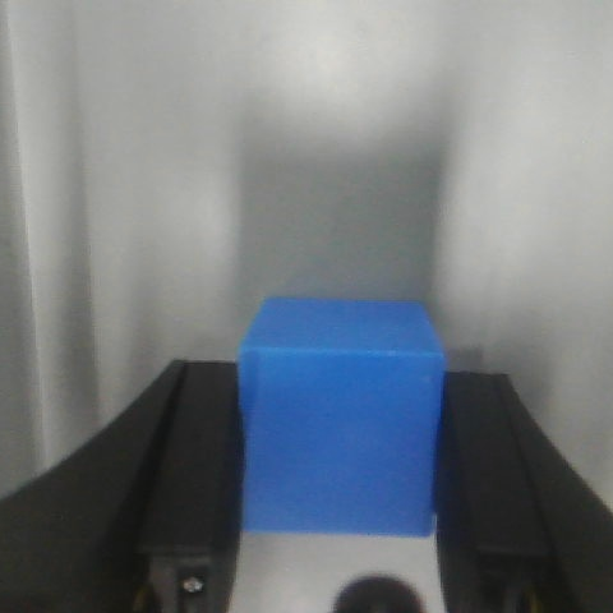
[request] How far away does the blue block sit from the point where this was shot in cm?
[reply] ~10.8 cm
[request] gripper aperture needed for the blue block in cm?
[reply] ~3.4 cm
